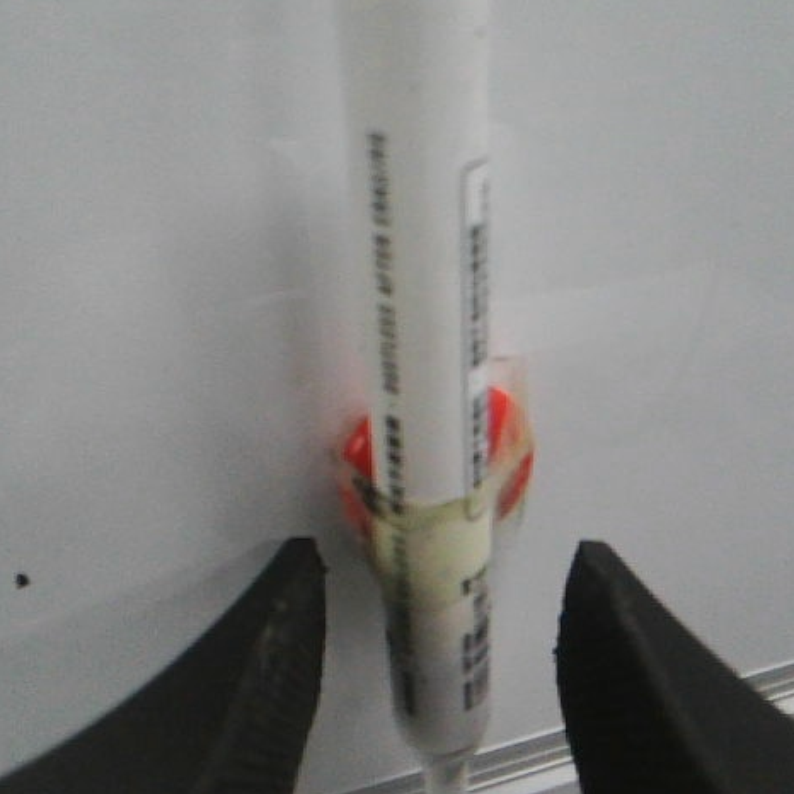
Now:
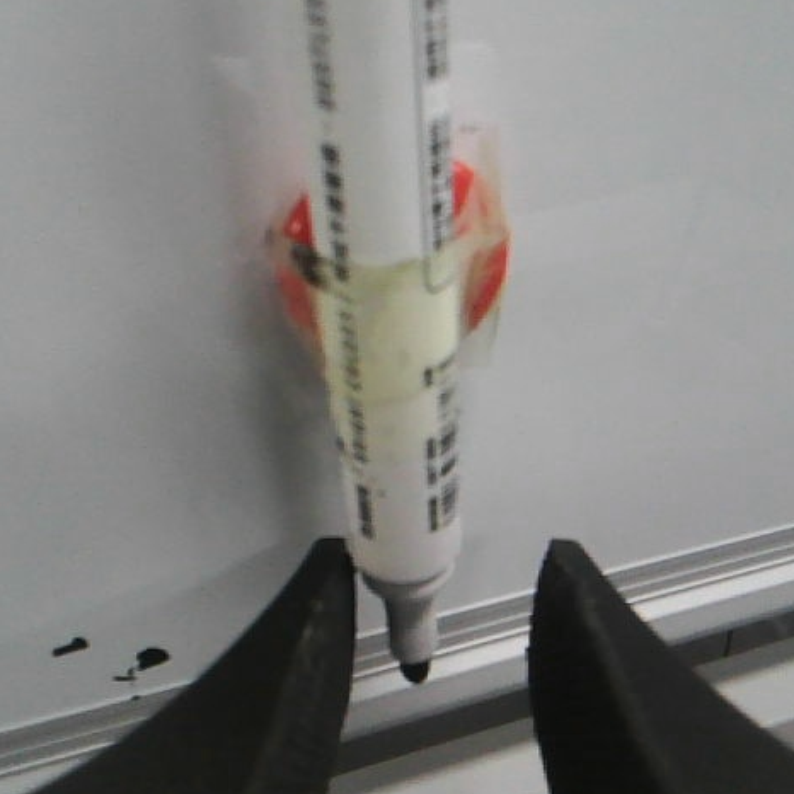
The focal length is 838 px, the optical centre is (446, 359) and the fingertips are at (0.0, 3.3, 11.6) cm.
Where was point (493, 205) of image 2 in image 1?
[521, 425]
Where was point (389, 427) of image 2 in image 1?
[432, 628]
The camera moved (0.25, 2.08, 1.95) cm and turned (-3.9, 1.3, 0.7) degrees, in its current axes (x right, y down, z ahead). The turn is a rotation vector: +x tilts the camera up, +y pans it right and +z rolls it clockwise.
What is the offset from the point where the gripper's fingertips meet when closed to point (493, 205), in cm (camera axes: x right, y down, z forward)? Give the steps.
In image 1: (521, 425)
Lens distortion: small
Corrected for the turn = (521, 425) rotated by (3.9, -1.3, -0.7) degrees = (502, 367)
Shift in y = 367 - 205 = 162 px
Pixels from centre = 367 - 359 = 8 px
Depth = (focal length * move down - pixels from centre * move ahead) / shift = (838 * 2.08 - 8 * 1.95) / 162 = (1743.04 - 15.6) / 162 = 1727.44 / 162 = 10.7 cm
Right of the camera = (x - centre x) * depth / focal length = (493 - 446) * 10.7 / 838 = 0.6 cm
Down from the camera = (y - centre y) * depth / focal length = (205 - 359) * 10.7 / 838 = -2.0 cm
From the fingertips = (right, down, depth) - fingertips = (0.6, -2.0, 10.7) - (0.0, 3.3, 11.6) = (0.6, -5.3, -0.9) cm
Between the fingers? no
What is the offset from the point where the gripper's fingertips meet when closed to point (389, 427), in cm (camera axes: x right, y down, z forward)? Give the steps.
In image 1: (432, 628)
Lens distortion: small
Corrected for the turn = (432, 628) rotated by (3.9, -1.3, -0.7) degrees = (416, 567)
Shift in y = 567 - 427 = 140 px
Pixels from centre = 567 - 359 = 208 px
Depth = (focal length * move down - pixels from centre * move ahead) / shift = (838 * 2.08 - 208 * 1.95) / 140 = (1743.04 - 405.6) / 140 = 1337.44 / 140 = 9.6 cm
Right of the camera = (x - centre x) * depth / focal length = (389 - 446) * 9.6 / 838 = -0.7 cm
Down from the camera = (y - centre y) * depth / focal length = (427 - 359) * 9.6 / 838 = 0.8 cm
From the fingertips = (right, down, depth) - fingertips = (-0.7, 0.8, 9.6) - (0.0, 3.3, 11.6) = (-0.7, -2.5, -2.0) cm
Between the fingers? no
